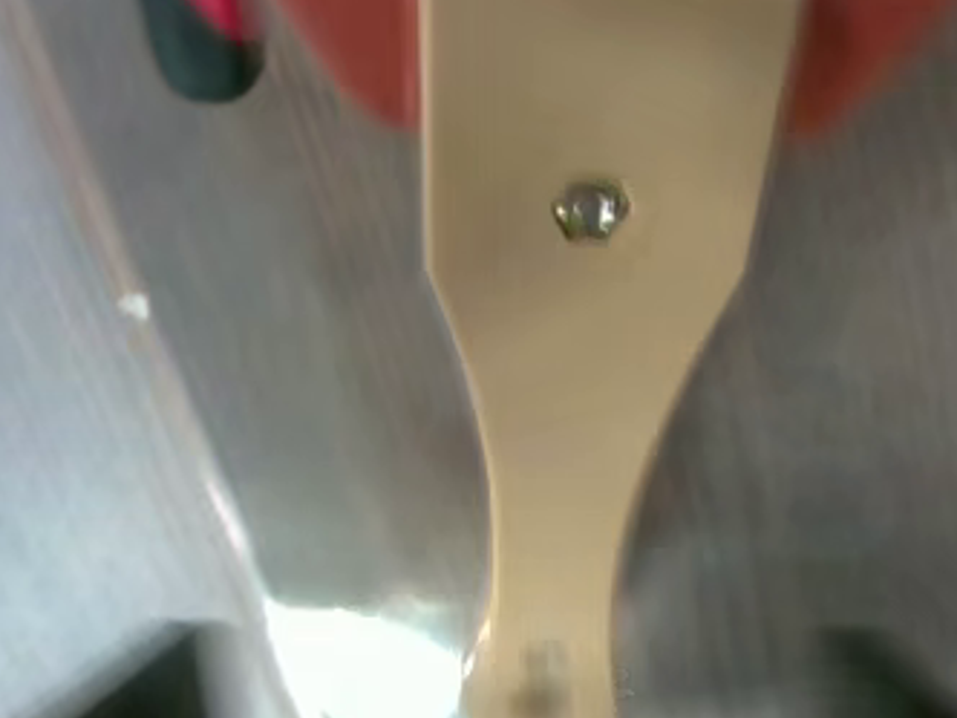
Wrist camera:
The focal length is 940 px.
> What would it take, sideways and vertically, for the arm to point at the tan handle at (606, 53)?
8 mm right and 60 mm up.
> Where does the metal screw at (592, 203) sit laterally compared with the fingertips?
Approximately 7 mm right.
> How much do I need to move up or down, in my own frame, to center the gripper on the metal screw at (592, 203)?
Just 48 mm up.
